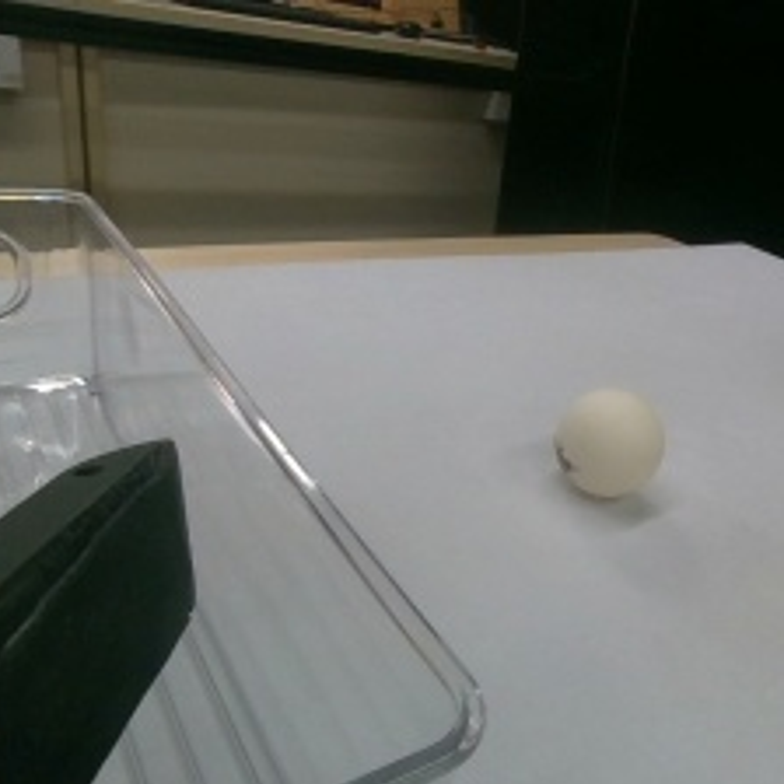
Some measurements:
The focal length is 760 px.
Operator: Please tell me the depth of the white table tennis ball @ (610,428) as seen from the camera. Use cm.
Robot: Around 26.5 centimeters.
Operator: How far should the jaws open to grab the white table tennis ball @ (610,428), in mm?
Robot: I'd estimate 39 millimeters.
